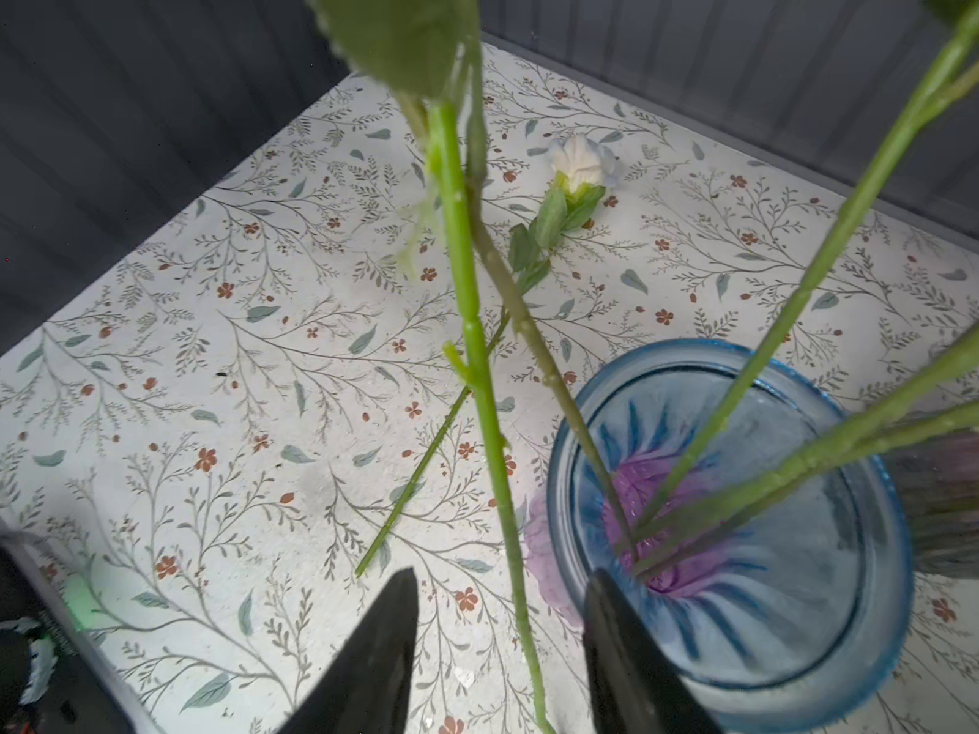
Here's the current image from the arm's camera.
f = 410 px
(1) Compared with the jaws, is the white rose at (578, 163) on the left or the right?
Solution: right
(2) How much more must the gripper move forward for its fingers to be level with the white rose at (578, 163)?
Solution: 38.2 cm
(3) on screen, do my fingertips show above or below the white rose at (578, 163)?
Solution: below
